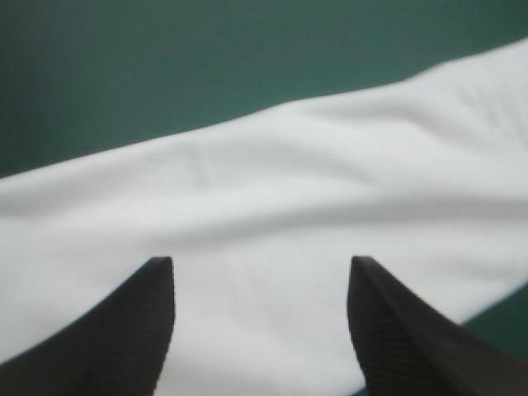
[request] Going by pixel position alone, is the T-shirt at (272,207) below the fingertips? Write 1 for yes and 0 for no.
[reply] 0
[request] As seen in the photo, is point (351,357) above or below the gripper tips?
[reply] below
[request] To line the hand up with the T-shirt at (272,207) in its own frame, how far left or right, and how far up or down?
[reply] right by 0.7 cm, down by 3.3 cm
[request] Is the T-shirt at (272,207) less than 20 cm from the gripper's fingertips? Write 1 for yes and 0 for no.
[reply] 1
